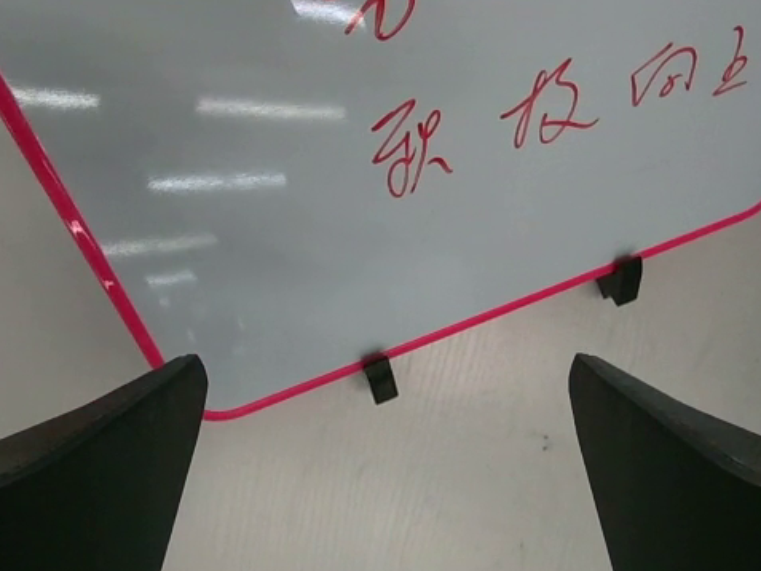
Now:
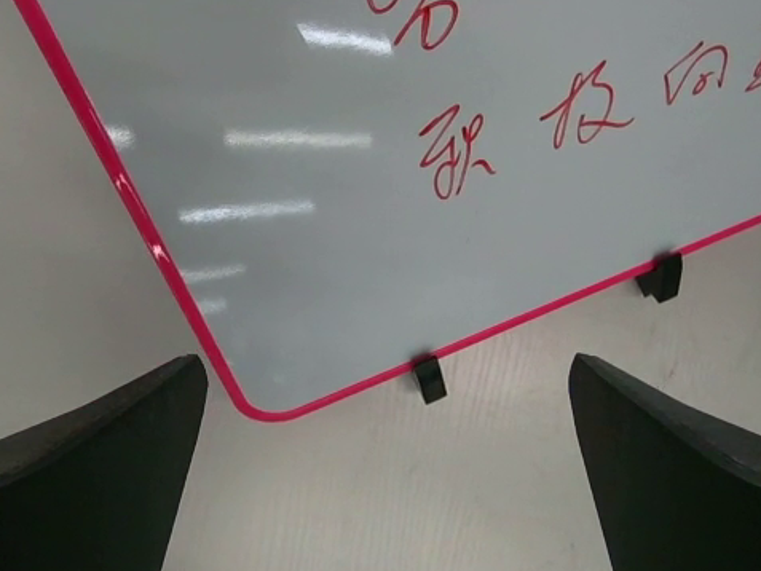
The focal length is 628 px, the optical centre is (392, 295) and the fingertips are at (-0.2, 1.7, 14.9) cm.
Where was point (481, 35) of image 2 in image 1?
[439, 26]
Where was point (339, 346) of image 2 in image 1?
[290, 342]
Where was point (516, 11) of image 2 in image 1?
[477, 3]
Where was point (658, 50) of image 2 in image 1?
[626, 49]
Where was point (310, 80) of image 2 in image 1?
[250, 65]
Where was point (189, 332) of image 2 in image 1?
[116, 318]
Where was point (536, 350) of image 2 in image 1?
[492, 350]
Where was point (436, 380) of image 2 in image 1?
[387, 381]
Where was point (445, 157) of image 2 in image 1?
[400, 153]
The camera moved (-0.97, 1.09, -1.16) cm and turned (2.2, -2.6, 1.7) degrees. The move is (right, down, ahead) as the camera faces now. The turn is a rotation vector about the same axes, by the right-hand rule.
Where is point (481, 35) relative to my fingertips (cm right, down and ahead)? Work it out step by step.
Match in image 1: (439, 26)
Lens distortion: small
Corrected for the turn = (439, 26) rotated by (-2.2, 2.6, -1.7) degrees = (459, 51)
Parallax in x = 459 - 481 = -22 px
Pixels from centre = 459 - 392 = 67 px
Depth = (focal length · move right - pixels from centre · move ahead) / parallax = (628 · (-0.97) - 67 · (-1.16)) / (-22) = (-609.16 - (-77.72)) / (-22) = -531.44 / (-22) = 24.2 cm
Right of the camera = (x - centre x) · depth / focal length = (481 - 392) · 24.2 / 628 = 3.4 cm
Down from the camera = (y - centre y) · depth / focal length = (35 - 295) · 24.2 / 628 = -10.0 cm
From the fingertips = (right, down, depth) - fingertips = (3.4, -10.0, 24.2) - (-0.2, 1.7, 14.9) = (3.6, -11.7, 9.3) cm
Between the fingers? no
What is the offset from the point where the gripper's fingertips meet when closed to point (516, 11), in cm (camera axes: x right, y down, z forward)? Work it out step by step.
Match in image 1: (477, 3)
Lens distortion: small
Corrected for the turn = (477, 3) rotated by (-2.2, 2.6, -1.7) degrees = (496, 27)
Parallax in x = 496 - 516 = -20 px
Pixels from centre = 496 - 392 = 104 px
Depth = (focal length · move right - pixels from centre · move ahead) / parallax = (628 · (-0.97) - 104 · (-1.16)) / (-20) = (-609.16 - (-120.64)) / (-20) = -488.52 / (-20) = 24.4 cm
Right of the camera = (x - centre x) · depth / focal length = (516 - 392) · 24.4 / 628 = 4.8 cm
Down from the camera = (y - centre y) · depth / focal length = (11 - 295) · 24.4 / 628 = -11.0 cm
From the fingertips = (right, down, depth) - fingertips = (4.8, -11.0, 24.4) - (-0.2, 1.7, 14.9) = (5.0, -12.7, 9.5) cm
Between the fingers? no
